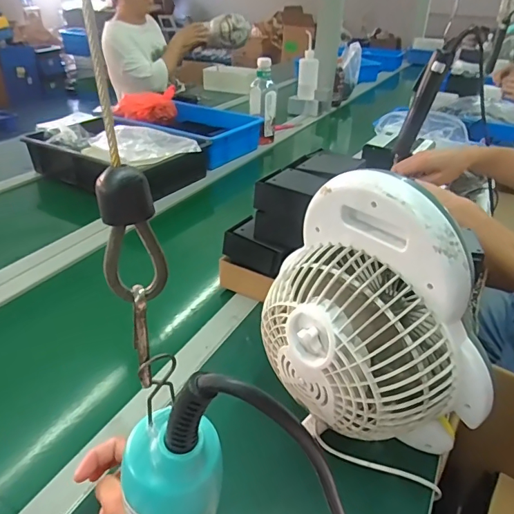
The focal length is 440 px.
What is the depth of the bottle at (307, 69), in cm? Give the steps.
Edges: (310, 32), (305, 100)
Real span ≈ 26.3 cm
Span in pixels = sqrt((310 - 305)^2 + (100 - 32)^2) = 68 px
Depth = focal length * real span / span in pixels = 440 * 26.3 / 68 = 170.2 cm
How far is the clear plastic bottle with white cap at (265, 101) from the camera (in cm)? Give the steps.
Edges: (263, 57), (263, 144)
Real span ≈ 27.1 cm
Span in pixels = 144 - 57 = 87 px
Depth = focal length * real span / span in pixels = 440 * 27.1 / 87 = 137.1 cm
